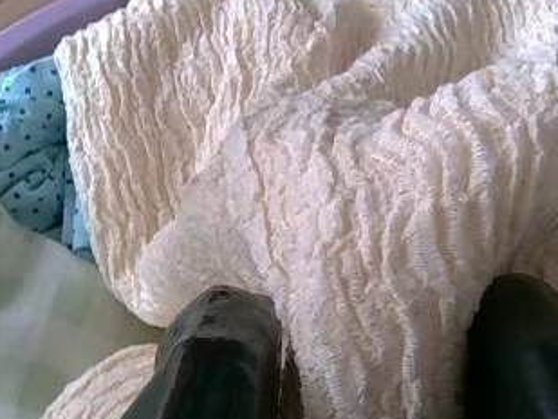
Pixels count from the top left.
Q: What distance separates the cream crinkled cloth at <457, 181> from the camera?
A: approximately 7.7 cm
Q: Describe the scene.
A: A cream, crinkled cloth fills most of the view, with two dark gripper fingers at the bottom edge pressed up against it. To the left are a blue fabric with dark dots and a pale green fabric. A curved purple rim shows in the top left corner.
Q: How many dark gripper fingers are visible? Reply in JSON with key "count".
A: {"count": 2}
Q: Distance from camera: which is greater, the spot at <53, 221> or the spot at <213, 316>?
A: the spot at <53, 221>
